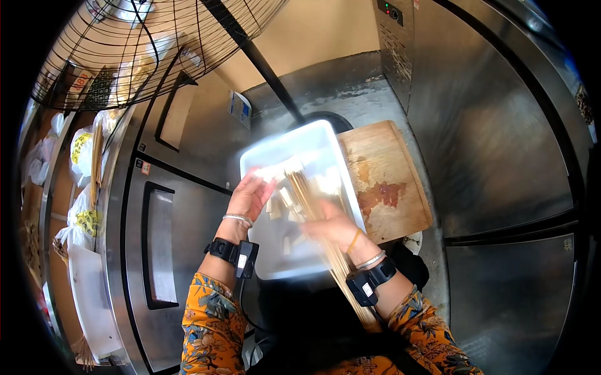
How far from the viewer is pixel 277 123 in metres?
1.14

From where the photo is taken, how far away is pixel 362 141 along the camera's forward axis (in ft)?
1.78

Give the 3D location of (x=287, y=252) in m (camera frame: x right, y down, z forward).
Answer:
(-0.058, 0.166, 0.512)

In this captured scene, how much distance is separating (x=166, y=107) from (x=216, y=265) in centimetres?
47.8

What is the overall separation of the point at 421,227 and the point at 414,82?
0.52m

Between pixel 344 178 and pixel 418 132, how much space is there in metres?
0.51

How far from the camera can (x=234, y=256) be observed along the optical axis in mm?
316

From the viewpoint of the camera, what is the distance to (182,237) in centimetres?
45.2

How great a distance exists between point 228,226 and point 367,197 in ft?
1.14

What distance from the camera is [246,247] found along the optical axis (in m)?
0.32

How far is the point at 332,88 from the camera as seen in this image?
104.5 cm

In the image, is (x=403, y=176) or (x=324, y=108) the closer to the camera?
(x=403, y=176)

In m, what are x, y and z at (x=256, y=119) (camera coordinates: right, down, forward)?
(-0.345, -0.478, 1.179)

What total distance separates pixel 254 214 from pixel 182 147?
1.149 ft

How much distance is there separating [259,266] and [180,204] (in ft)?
0.96

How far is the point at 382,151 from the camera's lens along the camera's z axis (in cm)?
51.3

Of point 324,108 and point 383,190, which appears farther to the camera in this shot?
point 324,108

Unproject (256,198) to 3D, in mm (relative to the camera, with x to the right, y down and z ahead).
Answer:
(-115, 14, 417)

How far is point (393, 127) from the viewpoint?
20.44 inches

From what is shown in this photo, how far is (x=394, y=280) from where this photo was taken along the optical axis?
0.29 m
